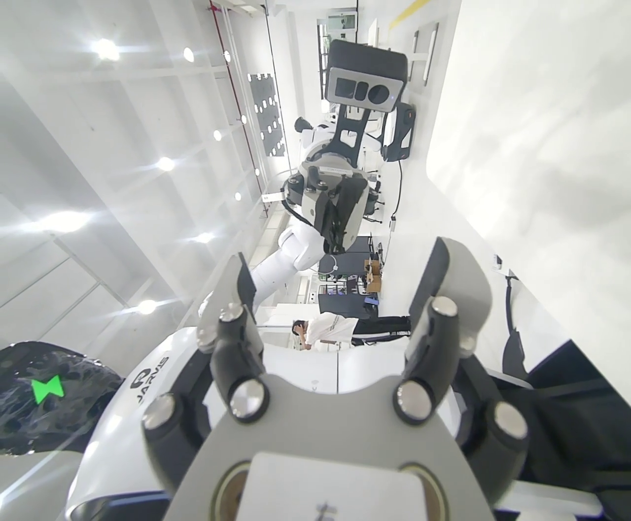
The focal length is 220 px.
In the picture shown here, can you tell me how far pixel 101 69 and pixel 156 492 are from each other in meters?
6.029

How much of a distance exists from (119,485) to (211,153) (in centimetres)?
662.9

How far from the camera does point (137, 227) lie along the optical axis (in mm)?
4259

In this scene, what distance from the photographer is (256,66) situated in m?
6.055

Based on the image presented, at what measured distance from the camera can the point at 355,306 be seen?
206.53 inches

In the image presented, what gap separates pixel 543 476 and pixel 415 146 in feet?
9.134

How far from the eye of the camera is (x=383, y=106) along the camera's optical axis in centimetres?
20.2

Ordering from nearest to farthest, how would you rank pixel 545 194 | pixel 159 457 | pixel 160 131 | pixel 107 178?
pixel 159 457 < pixel 545 194 < pixel 107 178 < pixel 160 131

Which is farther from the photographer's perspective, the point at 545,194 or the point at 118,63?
the point at 118,63

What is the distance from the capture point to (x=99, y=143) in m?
3.763

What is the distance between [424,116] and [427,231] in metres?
1.238

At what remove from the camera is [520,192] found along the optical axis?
0.304 m

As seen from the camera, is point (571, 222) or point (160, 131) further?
point (160, 131)

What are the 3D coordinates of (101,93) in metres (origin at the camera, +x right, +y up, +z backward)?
(-3.976, 2.557, -3.746)

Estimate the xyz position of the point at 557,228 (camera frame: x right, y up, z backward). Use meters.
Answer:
(0.256, 0.017, -0.253)

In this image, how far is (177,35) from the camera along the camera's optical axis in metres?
4.818

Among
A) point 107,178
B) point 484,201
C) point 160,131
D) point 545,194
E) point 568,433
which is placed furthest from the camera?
point 160,131

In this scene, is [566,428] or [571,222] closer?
[571,222]

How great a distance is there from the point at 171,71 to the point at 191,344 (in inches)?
259.94

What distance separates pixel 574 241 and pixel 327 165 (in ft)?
0.902

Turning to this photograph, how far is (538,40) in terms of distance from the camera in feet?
0.899

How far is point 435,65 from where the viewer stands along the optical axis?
2076mm

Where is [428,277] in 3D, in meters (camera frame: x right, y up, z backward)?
(0.040, -0.014, -0.093)
